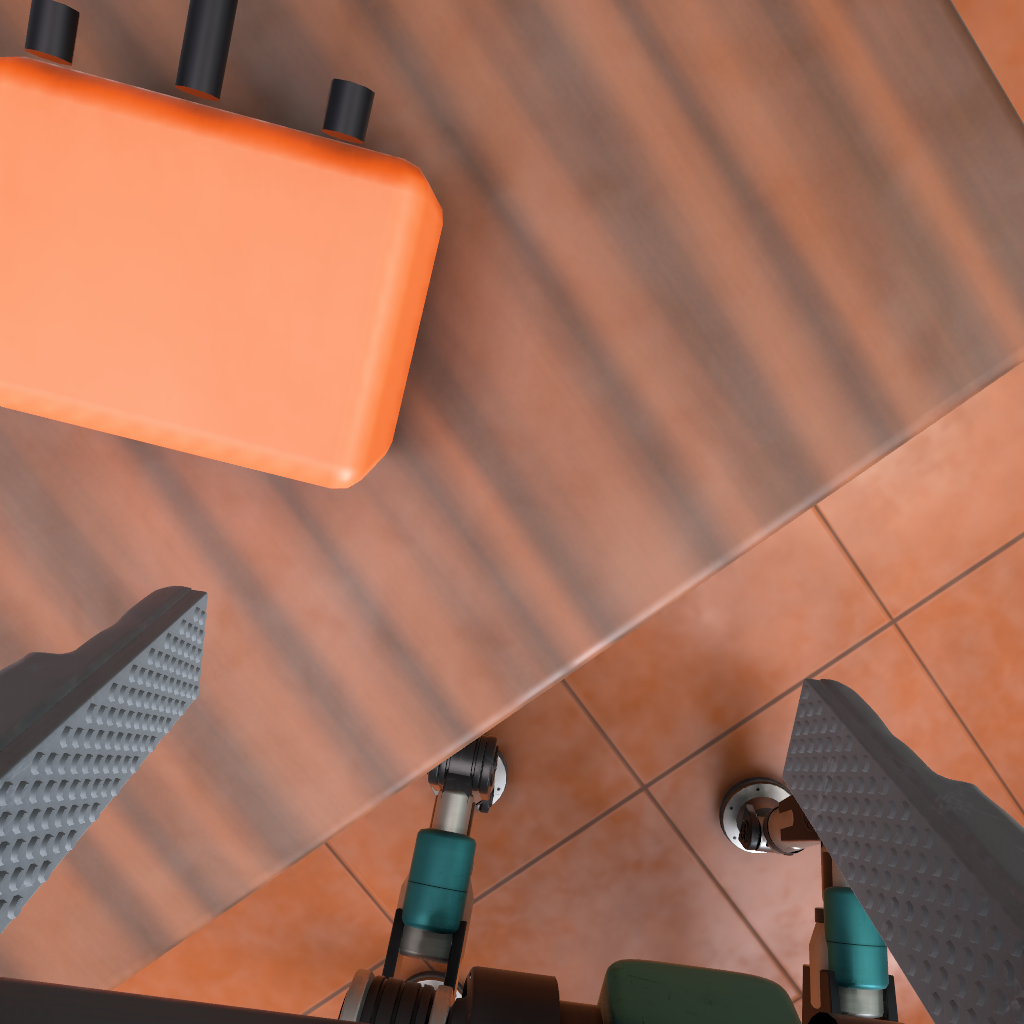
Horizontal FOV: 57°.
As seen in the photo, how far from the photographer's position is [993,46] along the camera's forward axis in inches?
41.44

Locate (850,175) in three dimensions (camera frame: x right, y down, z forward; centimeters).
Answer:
(12.3, -12.2, 34.2)

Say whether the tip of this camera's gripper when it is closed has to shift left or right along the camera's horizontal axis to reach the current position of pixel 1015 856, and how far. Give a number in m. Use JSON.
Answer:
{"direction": "right", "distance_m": 0.075}

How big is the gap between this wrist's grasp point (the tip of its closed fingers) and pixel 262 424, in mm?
120

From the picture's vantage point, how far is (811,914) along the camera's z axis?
4.122 ft

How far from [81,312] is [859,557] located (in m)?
1.056

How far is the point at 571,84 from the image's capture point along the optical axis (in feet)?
1.100

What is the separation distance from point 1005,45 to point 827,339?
37.05 inches

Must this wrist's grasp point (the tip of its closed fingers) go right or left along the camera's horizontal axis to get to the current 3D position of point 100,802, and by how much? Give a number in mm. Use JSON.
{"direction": "left", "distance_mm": 65}

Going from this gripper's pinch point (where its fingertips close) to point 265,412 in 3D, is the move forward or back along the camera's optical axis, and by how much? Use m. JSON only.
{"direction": "forward", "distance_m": 0.072}

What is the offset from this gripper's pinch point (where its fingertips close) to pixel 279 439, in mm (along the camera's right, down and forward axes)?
(-66, -59, 73)

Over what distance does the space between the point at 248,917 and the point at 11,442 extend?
106.8cm

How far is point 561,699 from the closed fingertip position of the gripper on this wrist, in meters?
1.013

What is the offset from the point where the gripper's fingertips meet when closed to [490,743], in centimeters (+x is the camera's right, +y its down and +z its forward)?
(-2.0, 20.2, 76.9)

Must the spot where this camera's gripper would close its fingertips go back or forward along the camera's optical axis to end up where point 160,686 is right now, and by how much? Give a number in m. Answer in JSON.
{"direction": "back", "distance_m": 0.028}

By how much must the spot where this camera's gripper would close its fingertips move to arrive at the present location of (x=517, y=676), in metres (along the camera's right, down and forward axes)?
(0.004, 0.028, 0.173)

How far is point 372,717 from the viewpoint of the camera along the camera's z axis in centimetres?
38.0

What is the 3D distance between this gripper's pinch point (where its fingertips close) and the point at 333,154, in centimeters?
15.8

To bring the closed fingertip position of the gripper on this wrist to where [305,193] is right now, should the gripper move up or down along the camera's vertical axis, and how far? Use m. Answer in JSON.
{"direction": "up", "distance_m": 0.128}

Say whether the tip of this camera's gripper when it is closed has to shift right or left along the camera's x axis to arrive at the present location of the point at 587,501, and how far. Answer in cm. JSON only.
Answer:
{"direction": "right", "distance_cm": 3.1}
